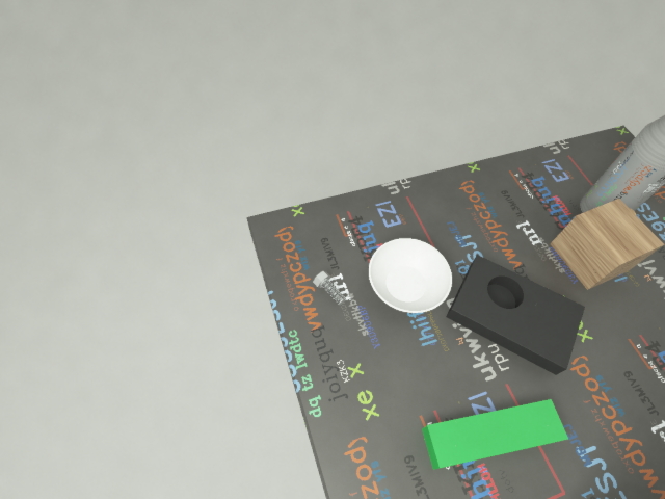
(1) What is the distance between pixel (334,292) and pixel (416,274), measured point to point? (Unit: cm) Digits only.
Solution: 9.0
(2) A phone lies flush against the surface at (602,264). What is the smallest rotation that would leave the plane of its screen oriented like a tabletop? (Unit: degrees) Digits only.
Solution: 89
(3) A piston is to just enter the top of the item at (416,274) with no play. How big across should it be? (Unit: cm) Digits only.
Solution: 7.9
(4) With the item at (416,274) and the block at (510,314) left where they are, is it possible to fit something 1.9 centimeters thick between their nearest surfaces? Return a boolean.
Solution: False
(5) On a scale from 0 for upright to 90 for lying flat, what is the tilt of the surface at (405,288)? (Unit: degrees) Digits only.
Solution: 90
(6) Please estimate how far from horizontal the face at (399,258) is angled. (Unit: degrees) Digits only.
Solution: 43
